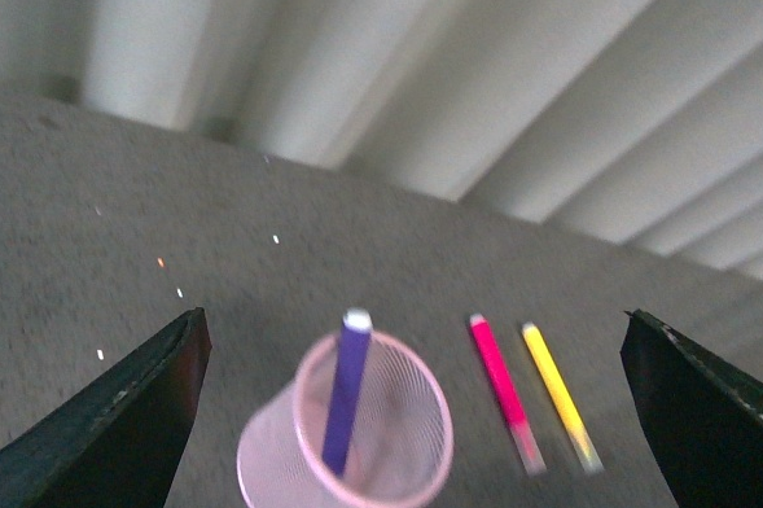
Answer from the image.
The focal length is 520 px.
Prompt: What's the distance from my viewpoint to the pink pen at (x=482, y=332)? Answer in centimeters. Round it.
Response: 46

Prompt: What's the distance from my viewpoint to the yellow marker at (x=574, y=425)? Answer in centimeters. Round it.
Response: 45

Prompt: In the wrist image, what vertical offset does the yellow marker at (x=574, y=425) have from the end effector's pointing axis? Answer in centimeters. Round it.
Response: down by 31

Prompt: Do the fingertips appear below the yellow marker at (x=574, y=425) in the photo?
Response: no

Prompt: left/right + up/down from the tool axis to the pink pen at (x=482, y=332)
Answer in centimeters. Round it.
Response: right by 10, then down by 25

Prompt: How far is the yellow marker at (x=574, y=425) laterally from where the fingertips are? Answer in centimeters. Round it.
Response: right by 17

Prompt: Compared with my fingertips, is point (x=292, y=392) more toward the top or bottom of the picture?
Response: bottom

